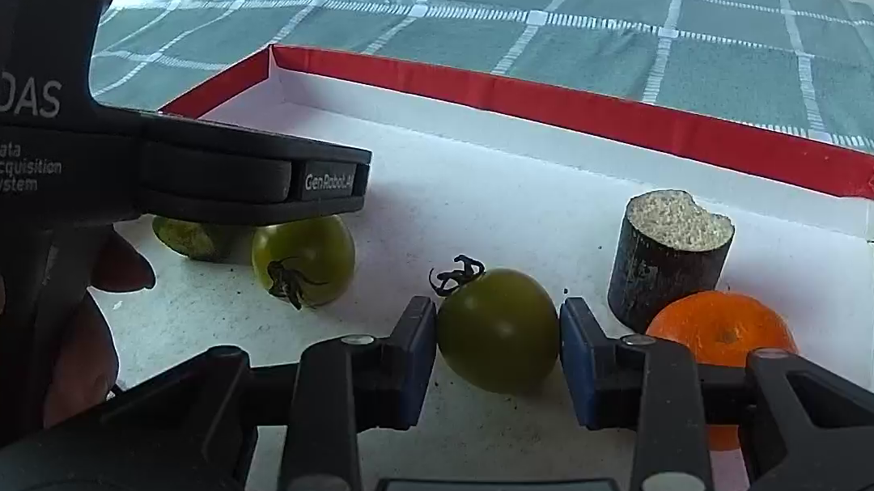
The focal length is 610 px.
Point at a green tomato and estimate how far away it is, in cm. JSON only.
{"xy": [498, 340], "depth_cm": 13.2}
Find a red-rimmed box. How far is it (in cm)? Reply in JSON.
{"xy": [585, 106], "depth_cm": 24.8}
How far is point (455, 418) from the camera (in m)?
0.162
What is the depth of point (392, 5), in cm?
44.5
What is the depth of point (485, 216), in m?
0.235
